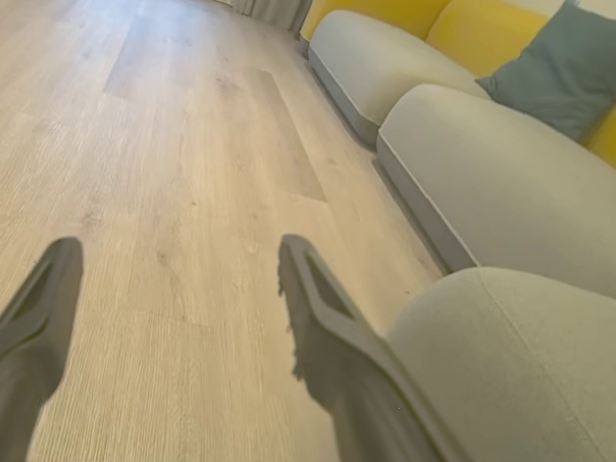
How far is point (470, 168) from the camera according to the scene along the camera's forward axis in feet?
4.666

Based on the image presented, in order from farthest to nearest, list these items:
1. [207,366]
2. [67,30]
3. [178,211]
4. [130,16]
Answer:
[130,16], [67,30], [178,211], [207,366]

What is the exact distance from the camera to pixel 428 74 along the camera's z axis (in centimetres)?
190.4

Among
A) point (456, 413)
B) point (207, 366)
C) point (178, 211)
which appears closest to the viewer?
point (456, 413)

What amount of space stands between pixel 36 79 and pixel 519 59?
67.14 inches

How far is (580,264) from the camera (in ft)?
3.556

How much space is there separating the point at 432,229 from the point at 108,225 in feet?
2.964

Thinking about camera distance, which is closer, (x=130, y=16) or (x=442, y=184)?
(x=442, y=184)

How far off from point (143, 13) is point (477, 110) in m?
1.676

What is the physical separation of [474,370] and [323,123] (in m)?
1.556

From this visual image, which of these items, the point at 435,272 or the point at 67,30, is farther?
the point at 67,30

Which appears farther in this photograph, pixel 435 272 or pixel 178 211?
pixel 435 272

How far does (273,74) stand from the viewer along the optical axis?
2.369m

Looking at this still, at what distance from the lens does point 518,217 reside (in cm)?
123.9

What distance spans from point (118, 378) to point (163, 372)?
72 millimetres

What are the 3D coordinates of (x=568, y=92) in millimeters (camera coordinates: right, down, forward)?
(848, -464, 1826)

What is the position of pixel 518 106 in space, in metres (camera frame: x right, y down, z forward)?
(0.721, -0.440, 1.906)

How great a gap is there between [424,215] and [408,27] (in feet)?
5.630

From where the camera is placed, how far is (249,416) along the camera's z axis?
77.0 cm

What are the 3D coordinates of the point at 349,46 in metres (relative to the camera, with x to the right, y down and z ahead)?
(0.182, -0.832, 2.289)

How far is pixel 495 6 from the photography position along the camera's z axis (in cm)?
245.7

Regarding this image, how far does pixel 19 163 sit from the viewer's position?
0.973 metres

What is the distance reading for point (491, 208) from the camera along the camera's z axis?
1320 millimetres
